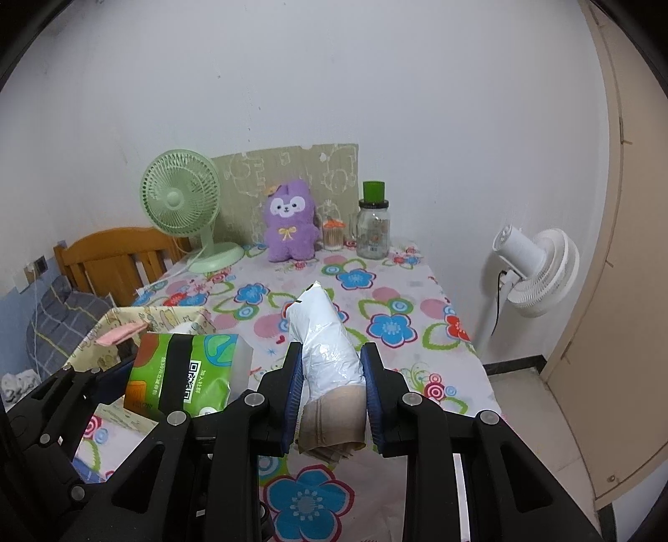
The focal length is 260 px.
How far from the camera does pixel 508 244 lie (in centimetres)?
56.7

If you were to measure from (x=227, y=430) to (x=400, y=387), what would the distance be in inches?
2.38

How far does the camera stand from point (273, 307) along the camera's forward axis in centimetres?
46.7

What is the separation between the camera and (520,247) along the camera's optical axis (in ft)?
1.825

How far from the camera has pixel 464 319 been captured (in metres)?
0.897

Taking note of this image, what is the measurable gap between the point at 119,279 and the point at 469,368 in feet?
3.952

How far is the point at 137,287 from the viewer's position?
83.2 cm

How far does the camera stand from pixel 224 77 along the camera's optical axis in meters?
0.506

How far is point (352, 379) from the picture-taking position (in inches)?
3.96

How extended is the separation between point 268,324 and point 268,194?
43.4cm

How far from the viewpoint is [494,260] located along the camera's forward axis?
30.12 inches

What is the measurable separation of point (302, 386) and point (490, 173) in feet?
2.674

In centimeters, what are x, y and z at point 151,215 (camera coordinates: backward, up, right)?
(-50.1, 17.2, -44.3)

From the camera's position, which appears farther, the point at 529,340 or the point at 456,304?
the point at 529,340

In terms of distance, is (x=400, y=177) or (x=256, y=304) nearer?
(x=256, y=304)

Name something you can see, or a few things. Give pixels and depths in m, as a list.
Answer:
- white plastic-wrapped roll (326, 338): 0.113 m

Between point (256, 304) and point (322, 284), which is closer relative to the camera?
point (256, 304)

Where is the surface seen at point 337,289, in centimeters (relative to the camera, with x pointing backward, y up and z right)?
(-51.3, -0.8, 1.2)
